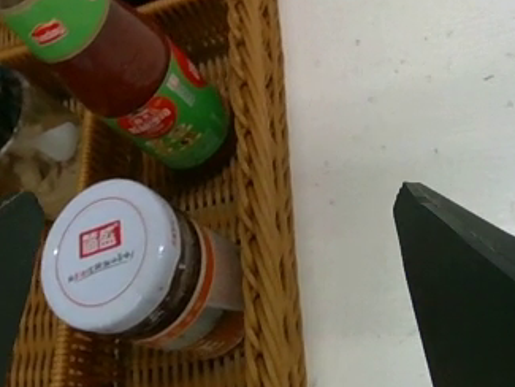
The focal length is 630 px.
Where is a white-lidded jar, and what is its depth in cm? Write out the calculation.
Pixel: (130, 270)
Edges: (132, 340), (165, 201)
Apparent span = sqrt((165 - 132)**2 + (340 - 201)**2) = 143 px
Physical span ~ 5.7 cm
Distance from the camera = focal length * physical span / apparent span = 630 * 5.7 / 143 = 25.1 cm
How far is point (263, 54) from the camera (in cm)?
33.9
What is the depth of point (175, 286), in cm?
24.4
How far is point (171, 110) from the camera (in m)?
0.307
